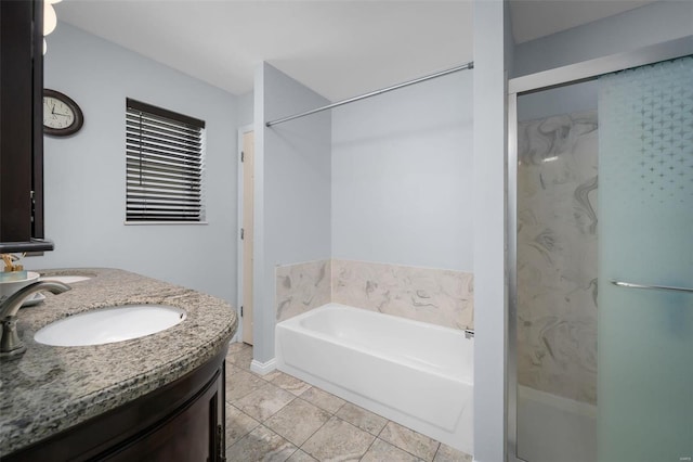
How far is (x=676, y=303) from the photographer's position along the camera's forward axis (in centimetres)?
109

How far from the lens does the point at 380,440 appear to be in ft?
5.33

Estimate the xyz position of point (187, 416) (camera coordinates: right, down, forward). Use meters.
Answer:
(-0.39, 0.45, 0.67)

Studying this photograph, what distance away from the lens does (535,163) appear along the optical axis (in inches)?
78.8

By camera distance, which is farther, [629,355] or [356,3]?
[356,3]

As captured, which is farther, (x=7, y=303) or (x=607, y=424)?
(x=607, y=424)

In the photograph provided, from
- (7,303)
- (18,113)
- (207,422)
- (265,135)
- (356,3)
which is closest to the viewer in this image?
(18,113)

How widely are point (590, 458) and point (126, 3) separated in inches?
149

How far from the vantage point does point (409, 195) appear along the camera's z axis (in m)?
2.57

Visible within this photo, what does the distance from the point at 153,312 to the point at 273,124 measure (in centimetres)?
176

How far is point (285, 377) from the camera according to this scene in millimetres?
2293

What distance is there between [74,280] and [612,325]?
2717 mm

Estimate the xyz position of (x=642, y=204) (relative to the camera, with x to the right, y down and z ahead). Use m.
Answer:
(1.21, -0.11, 1.13)

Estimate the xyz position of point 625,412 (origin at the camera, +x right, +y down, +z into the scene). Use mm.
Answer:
(1174, 764, 1168)

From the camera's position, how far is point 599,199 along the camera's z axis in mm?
1244

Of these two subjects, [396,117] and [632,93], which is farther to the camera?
[396,117]

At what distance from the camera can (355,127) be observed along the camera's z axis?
2896 millimetres

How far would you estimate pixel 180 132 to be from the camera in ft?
8.34

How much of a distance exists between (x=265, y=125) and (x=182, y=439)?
2185 mm

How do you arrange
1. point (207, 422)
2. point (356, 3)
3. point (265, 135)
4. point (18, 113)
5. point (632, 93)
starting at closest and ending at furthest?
point (18, 113) < point (207, 422) < point (632, 93) < point (356, 3) < point (265, 135)

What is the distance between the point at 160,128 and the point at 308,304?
6.75ft

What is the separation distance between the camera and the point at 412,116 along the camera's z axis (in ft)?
8.38

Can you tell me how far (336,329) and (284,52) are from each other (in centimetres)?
251
